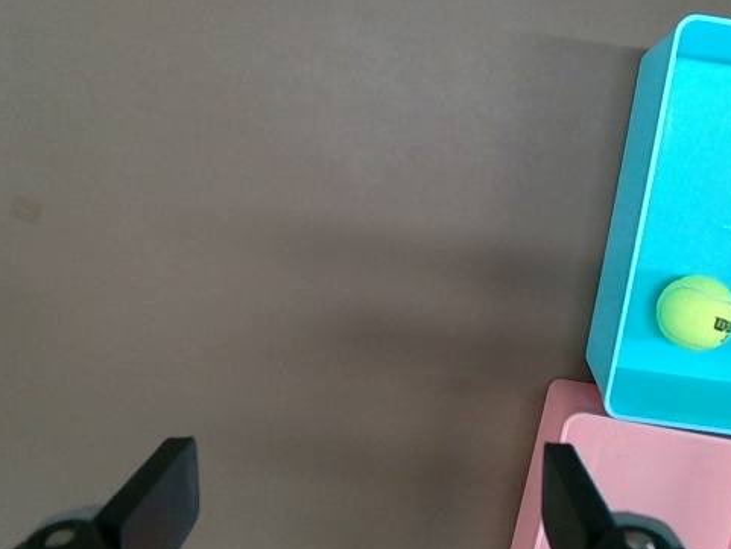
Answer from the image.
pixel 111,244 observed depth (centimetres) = 59
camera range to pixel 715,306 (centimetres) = 48
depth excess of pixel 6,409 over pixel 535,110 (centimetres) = 12
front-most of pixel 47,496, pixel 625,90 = pixel 625,90
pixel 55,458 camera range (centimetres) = 65
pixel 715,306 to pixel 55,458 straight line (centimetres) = 66
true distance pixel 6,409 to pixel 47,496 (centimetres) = 10
